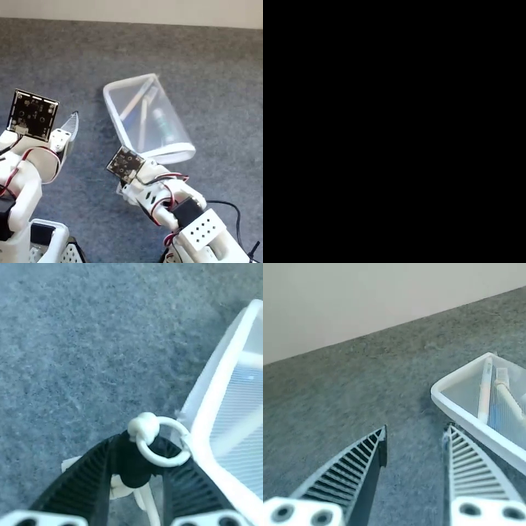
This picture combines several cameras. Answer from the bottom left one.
Find the distance between the spot at pixel (133,329) and the camera. I need it in millimetres. -> 216
Need depth of the spot at pixel (260,275) from the camera. I need it in millimetres. -> 280
Can you tell me whether the spot at pixel (227,293) or the spot at pixel (129,352) is closer to the camera? -> spot at pixel (129,352)
Work out how far the spot at pixel (88,365) is from the camera's viewpoint. I need it in millimetres. -> 197
How far apart are the spot at pixel (88,365) and the spot at pixel (260,275) in real space, point to point? I need it in millimetres. -> 235
Camera-to-spot at pixel (179,430) range? I need it in millimetres. -> 104
Compute the norm of the vector from the spot at pixel (136,363) to the spot at pixel (227,293). I need it in millimetres. -> 137
